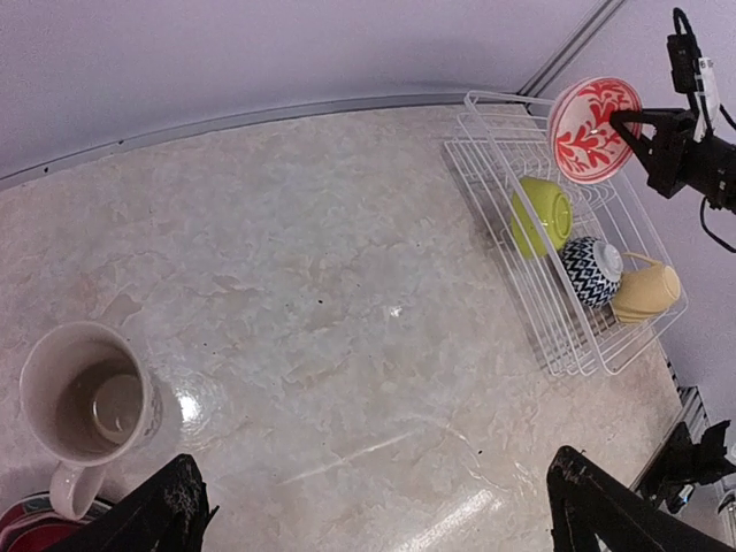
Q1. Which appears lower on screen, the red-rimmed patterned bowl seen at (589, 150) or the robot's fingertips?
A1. the robot's fingertips

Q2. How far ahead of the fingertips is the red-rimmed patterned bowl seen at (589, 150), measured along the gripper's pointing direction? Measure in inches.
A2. 12.2 in

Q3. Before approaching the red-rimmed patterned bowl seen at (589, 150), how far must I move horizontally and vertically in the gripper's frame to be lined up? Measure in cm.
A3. 22.0 cm right, 4.6 cm up

